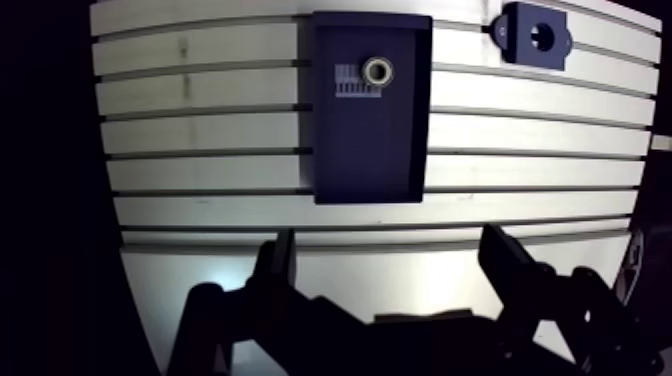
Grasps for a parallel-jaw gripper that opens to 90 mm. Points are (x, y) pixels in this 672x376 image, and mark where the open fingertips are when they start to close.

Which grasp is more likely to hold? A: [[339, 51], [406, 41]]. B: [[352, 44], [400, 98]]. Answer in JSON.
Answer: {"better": "B", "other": "misses"}

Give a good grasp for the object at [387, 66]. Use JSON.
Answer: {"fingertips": [[369, 95], [384, 47]]}

